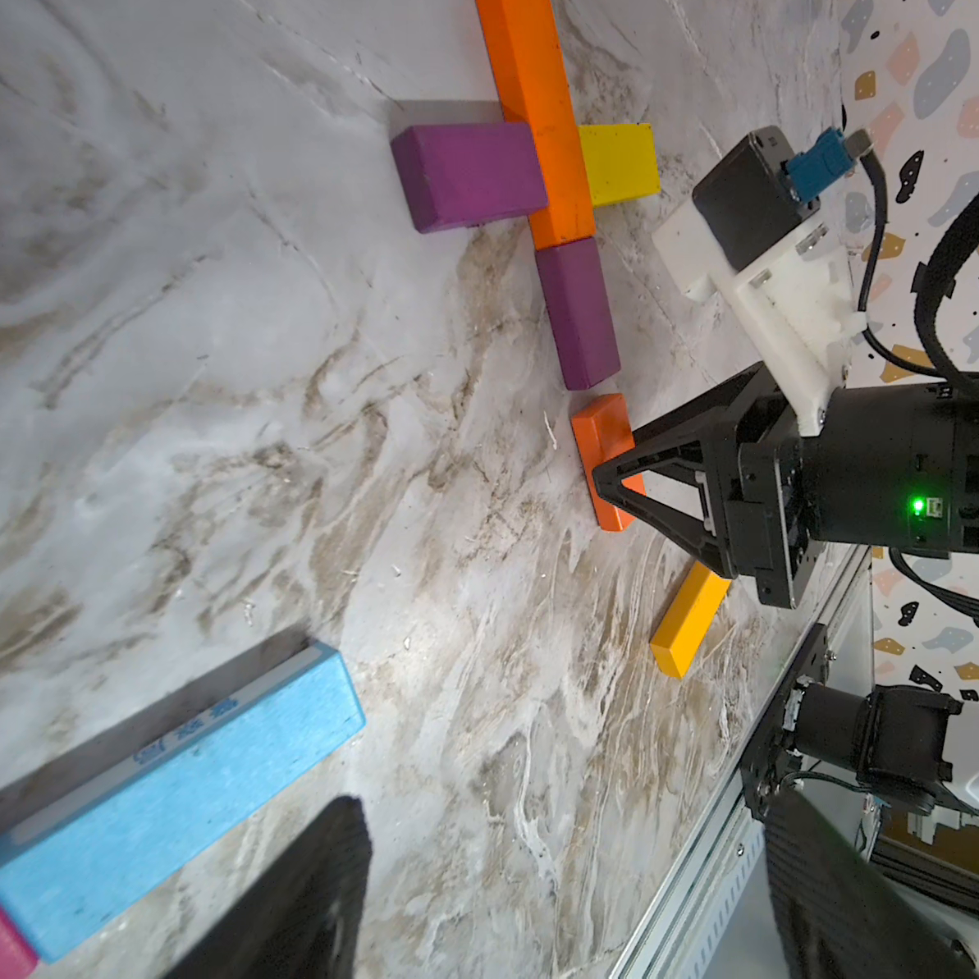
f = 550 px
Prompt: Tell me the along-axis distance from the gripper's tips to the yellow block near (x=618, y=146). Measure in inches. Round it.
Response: 10

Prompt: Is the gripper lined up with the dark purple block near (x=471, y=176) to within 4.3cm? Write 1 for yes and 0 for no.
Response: 0

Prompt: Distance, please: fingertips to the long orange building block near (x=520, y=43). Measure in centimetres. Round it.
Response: 25

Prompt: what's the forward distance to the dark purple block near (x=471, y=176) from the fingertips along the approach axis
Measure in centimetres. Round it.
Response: 17

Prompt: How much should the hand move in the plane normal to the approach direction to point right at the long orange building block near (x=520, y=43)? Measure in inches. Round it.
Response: 1 left; 6 up

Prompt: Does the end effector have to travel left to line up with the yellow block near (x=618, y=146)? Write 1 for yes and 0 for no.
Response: 0

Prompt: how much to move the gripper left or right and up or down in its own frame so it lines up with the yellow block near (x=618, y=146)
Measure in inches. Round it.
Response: 1 right; 4 up

